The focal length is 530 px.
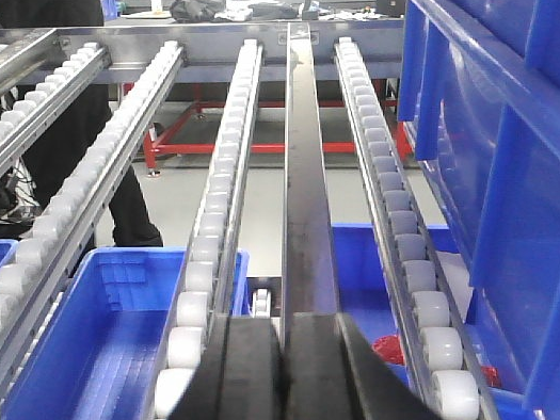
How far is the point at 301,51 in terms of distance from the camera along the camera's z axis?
0.890 meters

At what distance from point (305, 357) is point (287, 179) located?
438mm

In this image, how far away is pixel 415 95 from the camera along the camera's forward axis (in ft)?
1.898

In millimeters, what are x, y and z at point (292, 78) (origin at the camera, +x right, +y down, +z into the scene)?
(19, -198, 791)

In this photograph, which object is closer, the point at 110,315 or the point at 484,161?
the point at 484,161

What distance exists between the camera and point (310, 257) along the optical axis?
39.5cm

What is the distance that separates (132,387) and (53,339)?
165 millimetres

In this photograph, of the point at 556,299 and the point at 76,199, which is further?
the point at 76,199

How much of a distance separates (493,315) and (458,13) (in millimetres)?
222

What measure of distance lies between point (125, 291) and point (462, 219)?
2.554 ft

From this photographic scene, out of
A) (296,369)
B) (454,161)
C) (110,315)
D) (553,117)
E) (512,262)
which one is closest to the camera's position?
(296,369)

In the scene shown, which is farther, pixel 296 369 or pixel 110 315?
pixel 110 315

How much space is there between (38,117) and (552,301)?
630 mm

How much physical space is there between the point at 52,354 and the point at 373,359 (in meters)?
0.841

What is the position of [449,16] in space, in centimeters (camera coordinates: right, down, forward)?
(12.7, -14.5, 39.7)

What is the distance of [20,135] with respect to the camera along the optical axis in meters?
0.647

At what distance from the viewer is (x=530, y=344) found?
0.302m

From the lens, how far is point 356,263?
104.4 centimetres

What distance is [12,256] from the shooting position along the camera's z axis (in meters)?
0.460

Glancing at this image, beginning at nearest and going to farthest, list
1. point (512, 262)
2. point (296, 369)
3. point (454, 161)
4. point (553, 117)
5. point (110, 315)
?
1. point (296, 369)
2. point (553, 117)
3. point (512, 262)
4. point (454, 161)
5. point (110, 315)

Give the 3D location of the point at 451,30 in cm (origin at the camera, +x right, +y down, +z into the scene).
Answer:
(12.4, -13.0, 38.2)

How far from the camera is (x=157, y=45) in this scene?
3.188 feet

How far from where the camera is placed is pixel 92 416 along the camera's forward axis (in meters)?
0.860
